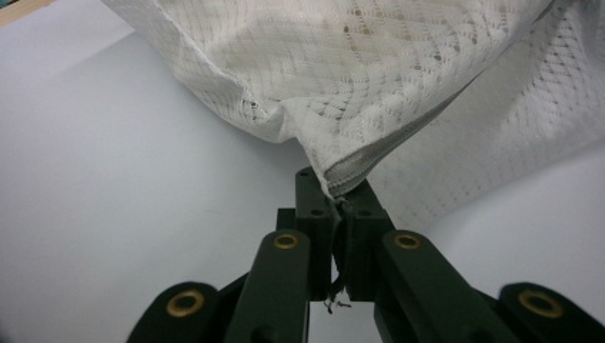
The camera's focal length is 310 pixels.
### What's the camera's distance to the surface at (548, 260)?
It's 14.3cm away.

### How far is the surface at (117, 235) from where the picture was taken?
The camera is 16.2cm from the surface at (117, 235).

### Of the surface at (221, 192) and the surface at (210, 329), which is a longer way from the camera?
Looks like the surface at (221, 192).

### Range to the surface at (528, 185)?
Approximately 16.6cm.

### For this image, is the surface at (149, 245) less than 10cm away from the camera? (Y/N)
N

### From where this photo was taken, how far away is the surface at (40, 165)?
19.0cm or so.

